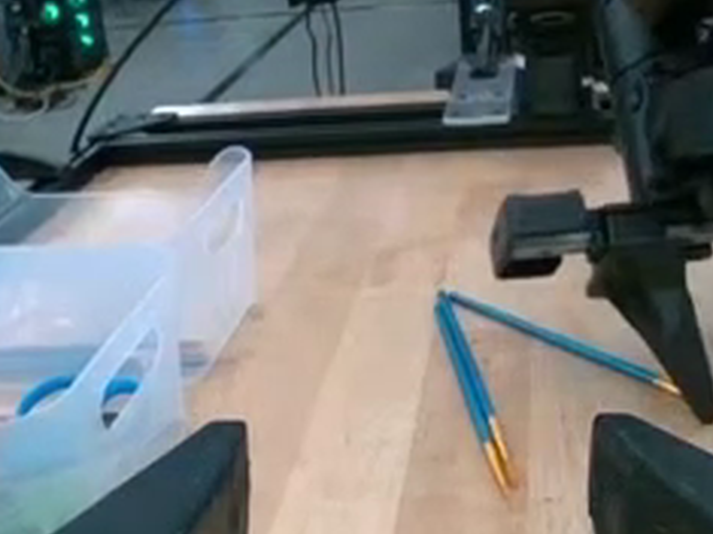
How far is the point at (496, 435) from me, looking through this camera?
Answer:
40.6 cm
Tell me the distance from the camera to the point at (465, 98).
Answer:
80.0 cm
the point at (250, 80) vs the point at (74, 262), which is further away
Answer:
the point at (250, 80)
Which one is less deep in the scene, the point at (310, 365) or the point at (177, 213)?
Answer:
the point at (310, 365)
